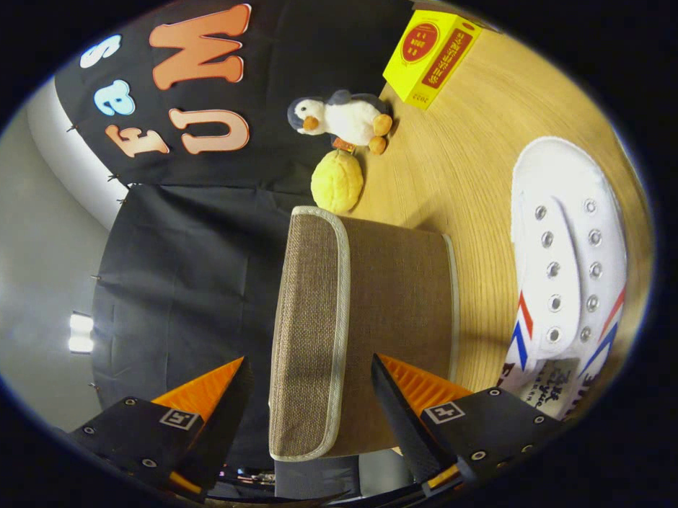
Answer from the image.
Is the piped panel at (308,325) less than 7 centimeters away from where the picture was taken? no
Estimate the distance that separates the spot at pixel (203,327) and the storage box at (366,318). 96.1 centimeters
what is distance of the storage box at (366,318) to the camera 18.9 centimeters
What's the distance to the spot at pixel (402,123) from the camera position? 37.6 centimeters
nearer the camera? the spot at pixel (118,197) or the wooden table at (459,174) the wooden table at (459,174)
